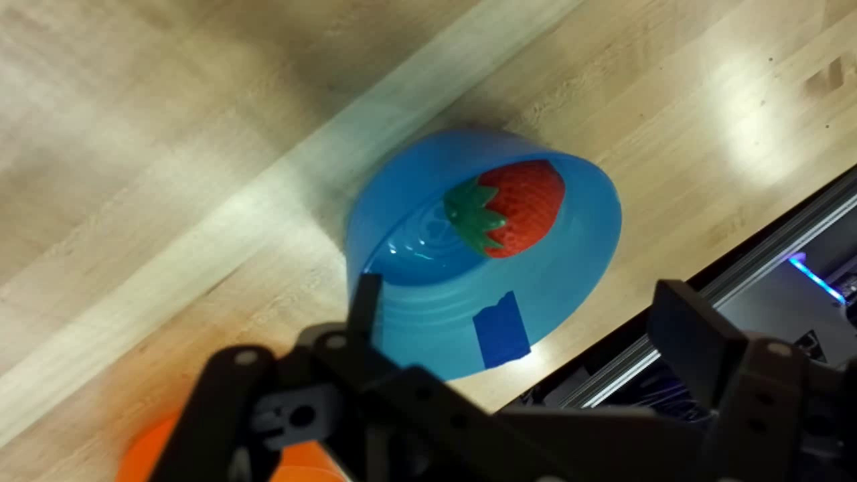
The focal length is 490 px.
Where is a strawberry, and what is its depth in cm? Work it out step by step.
Pixel: (501, 206)
Endpoints: (458, 233), (563, 183)
Apparent size = sqrt((563 - 458)^2 + (233 - 183)^2) = 116 px
Actual size ≈ 4.7 cm
Depth = focal length * actual size / apparent size = 490 * 4.7 / 116 = 19.9 cm
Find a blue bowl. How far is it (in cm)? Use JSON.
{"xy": [471, 306], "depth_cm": 25.3}
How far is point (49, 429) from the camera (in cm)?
21.9
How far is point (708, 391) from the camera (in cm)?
12.9
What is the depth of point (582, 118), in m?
0.23
